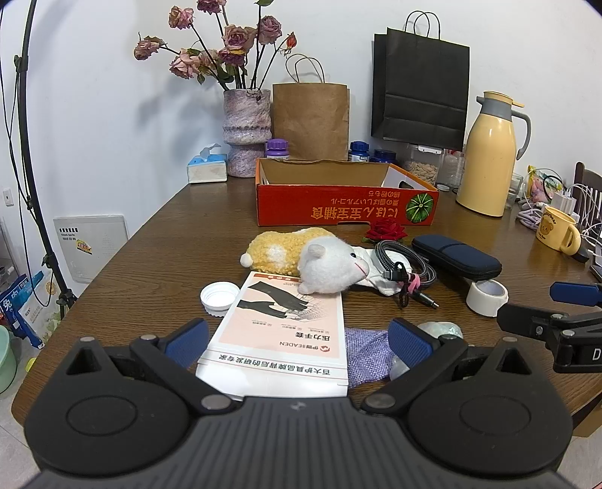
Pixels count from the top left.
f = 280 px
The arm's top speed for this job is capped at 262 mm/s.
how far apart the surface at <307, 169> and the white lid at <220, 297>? ~17.8 inches.
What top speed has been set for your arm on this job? 262 mm/s
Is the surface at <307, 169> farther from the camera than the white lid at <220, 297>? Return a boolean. True
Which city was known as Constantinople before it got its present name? Istanbul was formerly known as Constantinople.
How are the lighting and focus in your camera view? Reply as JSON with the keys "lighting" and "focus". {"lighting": "bright and even", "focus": "mostly sharp"}
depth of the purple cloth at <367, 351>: ~8.6 inches.
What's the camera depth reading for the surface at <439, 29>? ~23.4 inches.
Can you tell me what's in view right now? A cluttered dark wooden table holds a plush toy, a printed box, a red cardboard box, a coiled black cable, a vase of flowers, paper bags and a yellow jug, with black gripper parts in the foreground.
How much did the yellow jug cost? I can't tell its price from the image.
